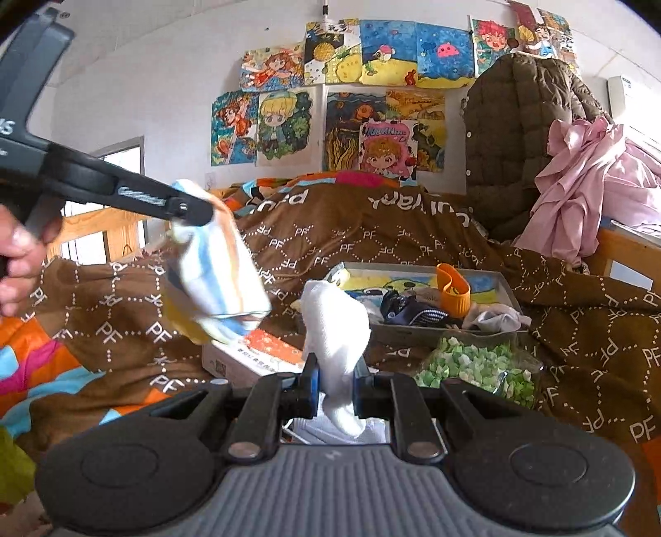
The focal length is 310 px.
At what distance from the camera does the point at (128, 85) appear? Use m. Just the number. 1.248
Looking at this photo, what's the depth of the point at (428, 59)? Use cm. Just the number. 105.2
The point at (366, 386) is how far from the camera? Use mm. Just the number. 97
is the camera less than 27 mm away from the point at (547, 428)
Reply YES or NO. NO
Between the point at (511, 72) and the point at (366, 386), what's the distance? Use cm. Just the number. 109.3
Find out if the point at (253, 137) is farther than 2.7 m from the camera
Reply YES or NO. NO
